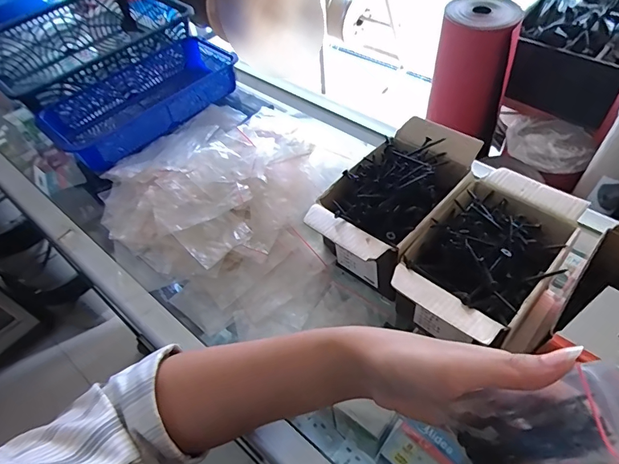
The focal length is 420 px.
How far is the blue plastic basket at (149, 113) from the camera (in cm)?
59.8
